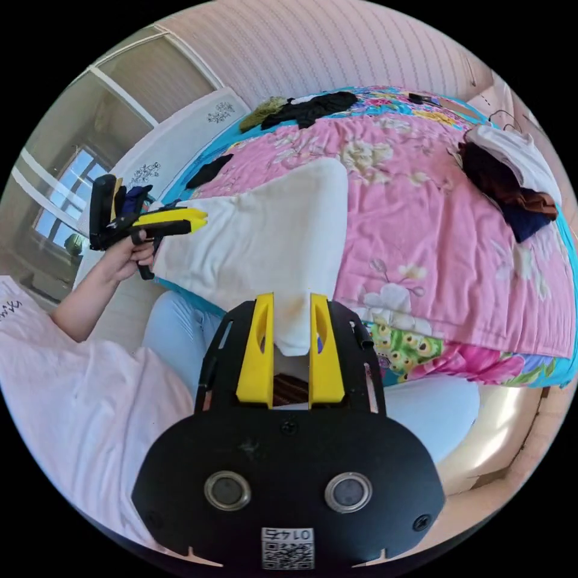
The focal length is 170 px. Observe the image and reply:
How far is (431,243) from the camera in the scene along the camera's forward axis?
9.32 inches

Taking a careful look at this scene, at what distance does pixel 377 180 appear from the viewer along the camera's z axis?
32.2 cm

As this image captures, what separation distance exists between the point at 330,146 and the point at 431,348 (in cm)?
66.0

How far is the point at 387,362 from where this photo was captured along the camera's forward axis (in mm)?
284

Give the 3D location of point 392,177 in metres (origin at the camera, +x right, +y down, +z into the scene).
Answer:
(0.258, -0.284, 0.306)

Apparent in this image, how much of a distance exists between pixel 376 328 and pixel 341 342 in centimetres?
23.7

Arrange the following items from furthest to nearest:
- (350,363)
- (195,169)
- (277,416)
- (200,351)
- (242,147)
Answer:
(195,169) > (242,147) > (200,351) > (350,363) > (277,416)

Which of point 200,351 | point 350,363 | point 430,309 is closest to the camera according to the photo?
point 350,363

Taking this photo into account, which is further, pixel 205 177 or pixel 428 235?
pixel 205 177

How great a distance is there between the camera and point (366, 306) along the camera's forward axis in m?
0.277

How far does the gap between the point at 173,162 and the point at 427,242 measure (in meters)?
1.761

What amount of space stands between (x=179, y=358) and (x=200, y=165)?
1.427 metres

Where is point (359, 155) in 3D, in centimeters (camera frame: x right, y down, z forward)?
(21.8, -42.1, 38.3)

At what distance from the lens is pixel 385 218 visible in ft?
0.950

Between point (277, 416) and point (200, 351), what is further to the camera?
point (200, 351)

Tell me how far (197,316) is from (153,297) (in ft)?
4.092

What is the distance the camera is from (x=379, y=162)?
1.117 feet

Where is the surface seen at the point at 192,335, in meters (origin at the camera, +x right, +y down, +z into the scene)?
(-0.291, 0.126, 0.466)

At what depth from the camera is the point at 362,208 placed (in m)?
0.322

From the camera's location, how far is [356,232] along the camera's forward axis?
0.311 meters

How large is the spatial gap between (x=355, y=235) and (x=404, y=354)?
24.6 cm

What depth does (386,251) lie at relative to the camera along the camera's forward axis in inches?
10.75

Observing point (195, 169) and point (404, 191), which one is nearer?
point (404, 191)
